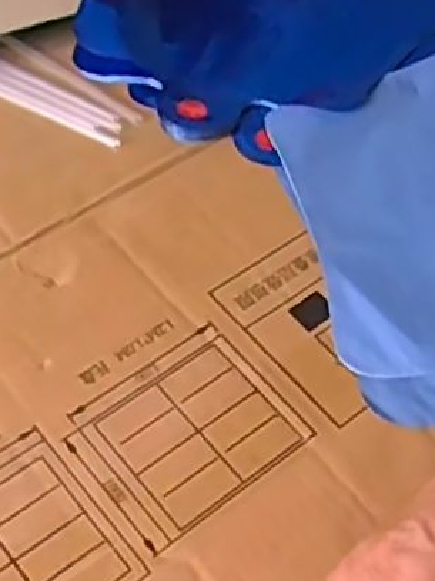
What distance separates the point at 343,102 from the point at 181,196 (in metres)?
0.108

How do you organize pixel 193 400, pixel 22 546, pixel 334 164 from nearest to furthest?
pixel 22 546 → pixel 193 400 → pixel 334 164

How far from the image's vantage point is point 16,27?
20.81 inches

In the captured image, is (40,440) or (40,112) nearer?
(40,440)

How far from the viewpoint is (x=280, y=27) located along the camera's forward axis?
0.530 meters

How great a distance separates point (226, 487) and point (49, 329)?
110 mm

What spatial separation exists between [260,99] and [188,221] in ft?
0.302

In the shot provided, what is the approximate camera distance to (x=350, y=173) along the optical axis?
0.449 metres

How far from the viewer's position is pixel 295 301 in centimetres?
40.9

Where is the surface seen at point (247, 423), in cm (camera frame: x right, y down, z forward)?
(1.3, 5.6, 36.9)

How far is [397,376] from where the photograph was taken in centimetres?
38.2

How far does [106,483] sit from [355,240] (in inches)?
6.55

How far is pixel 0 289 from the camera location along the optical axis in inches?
16.27

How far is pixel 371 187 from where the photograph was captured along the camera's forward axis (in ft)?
1.457

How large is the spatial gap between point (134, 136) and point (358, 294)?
5.87 inches

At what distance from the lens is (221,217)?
1.438 feet

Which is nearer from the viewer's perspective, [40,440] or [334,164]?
[40,440]

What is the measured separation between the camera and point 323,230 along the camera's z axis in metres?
0.429

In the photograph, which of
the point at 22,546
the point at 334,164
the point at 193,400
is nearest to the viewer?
the point at 22,546

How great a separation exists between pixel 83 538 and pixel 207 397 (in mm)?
79

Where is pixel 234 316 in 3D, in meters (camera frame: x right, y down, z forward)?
(0.008, 0.012, 0.404)

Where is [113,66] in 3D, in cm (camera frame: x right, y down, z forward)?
(-5.6, -12.1, 49.9)

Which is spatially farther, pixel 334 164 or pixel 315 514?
pixel 334 164
